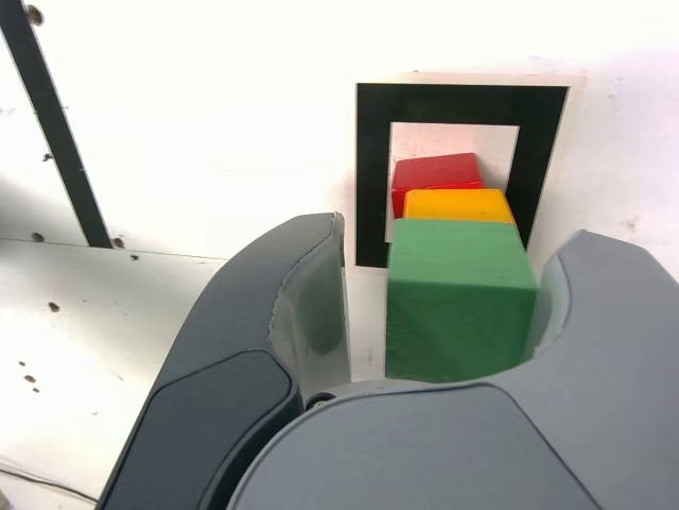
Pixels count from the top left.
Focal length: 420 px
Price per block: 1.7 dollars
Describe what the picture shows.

A gray gripper holds a green block above a white surface, with a yellow block and a red block near a black square outline.

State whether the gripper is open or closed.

The gripper is closed around an object it is holding between its fingers.

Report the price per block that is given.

1.7 dollars

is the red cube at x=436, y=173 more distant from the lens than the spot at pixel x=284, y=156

nope

